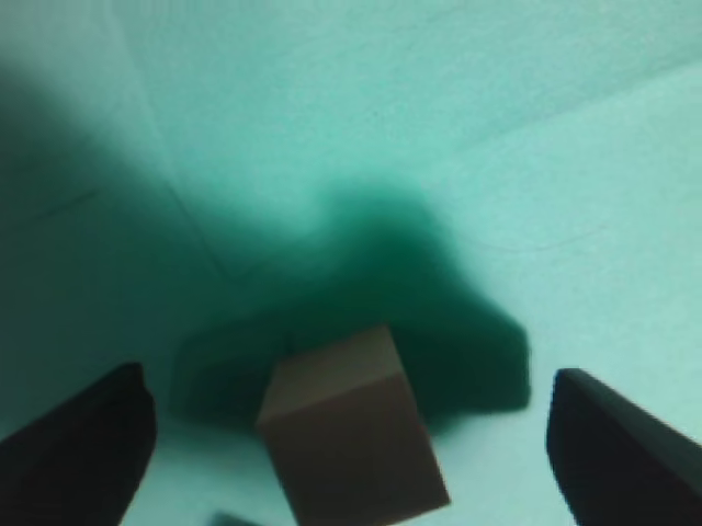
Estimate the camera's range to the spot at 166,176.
Somewhere near 12.4 centimetres.
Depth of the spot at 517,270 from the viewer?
About 12.6 centimetres from the camera.
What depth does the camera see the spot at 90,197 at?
Around 12.5 centimetres.
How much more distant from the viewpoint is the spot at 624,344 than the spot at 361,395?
It's 3.1 centimetres farther away.
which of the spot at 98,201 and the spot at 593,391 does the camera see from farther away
The spot at 98,201 is more distant.
